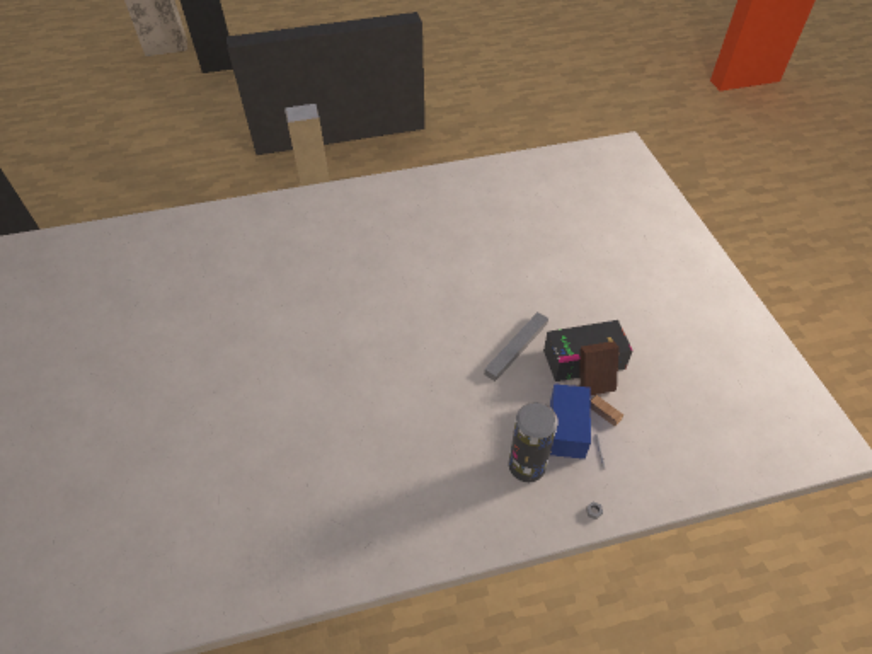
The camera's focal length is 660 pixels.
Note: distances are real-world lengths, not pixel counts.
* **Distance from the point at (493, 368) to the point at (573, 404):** 14.2 centimetres
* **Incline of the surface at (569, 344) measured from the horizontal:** 0°
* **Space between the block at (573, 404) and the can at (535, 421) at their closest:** 1.1 centimetres
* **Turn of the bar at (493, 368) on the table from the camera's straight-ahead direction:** 40°
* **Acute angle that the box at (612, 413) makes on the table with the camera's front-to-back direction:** 44°
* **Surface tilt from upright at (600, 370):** 23°
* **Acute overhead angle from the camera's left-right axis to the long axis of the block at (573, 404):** 83°
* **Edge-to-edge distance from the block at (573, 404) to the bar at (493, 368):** 8.6 centimetres
